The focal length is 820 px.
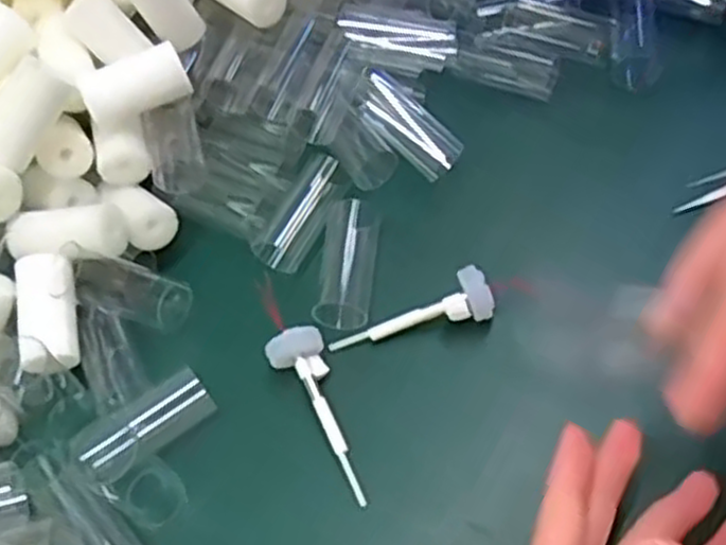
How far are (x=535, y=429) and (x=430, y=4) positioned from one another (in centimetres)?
21.1

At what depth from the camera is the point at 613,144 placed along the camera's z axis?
352 mm

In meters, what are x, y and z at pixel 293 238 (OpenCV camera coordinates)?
(-0.028, -0.014, 0.337)

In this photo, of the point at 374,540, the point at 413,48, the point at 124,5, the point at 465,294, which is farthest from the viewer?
the point at 413,48

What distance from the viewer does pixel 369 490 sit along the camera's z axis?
283 mm

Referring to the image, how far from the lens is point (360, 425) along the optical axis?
0.295m

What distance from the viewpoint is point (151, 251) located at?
333mm

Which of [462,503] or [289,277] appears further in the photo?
[289,277]

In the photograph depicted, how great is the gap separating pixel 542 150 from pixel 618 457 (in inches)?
6.20

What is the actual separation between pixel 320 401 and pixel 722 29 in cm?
25.7

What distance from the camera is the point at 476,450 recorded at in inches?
11.33

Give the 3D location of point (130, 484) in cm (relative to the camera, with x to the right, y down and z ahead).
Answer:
(-8.2, 7.5, 29.3)

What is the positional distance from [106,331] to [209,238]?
5.6cm

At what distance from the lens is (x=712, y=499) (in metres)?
0.237

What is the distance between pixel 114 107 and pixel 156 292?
74 millimetres

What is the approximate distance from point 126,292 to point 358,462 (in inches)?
4.44

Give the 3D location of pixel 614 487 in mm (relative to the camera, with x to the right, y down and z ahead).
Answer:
(73, 63, 236)

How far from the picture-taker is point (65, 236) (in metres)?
0.306

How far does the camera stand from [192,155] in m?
0.345

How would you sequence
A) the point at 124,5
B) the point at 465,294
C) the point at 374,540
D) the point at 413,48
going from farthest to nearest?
the point at 413,48, the point at 124,5, the point at 465,294, the point at 374,540

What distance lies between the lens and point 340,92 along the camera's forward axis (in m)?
0.365

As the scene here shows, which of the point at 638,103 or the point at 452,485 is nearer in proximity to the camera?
the point at 452,485

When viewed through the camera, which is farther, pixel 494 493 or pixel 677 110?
pixel 677 110
